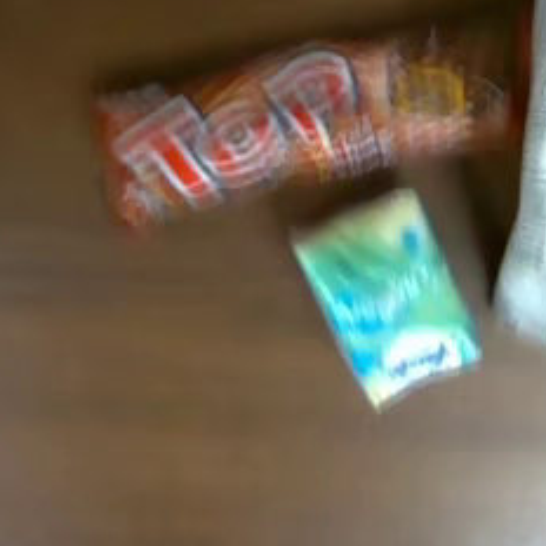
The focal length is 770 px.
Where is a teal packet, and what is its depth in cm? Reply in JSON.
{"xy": [370, 257], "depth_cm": 29.6}
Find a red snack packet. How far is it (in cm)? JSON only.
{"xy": [335, 109], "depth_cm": 29.1}
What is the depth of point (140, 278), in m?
0.312
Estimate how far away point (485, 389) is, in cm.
33.9
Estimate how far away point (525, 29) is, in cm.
29.8
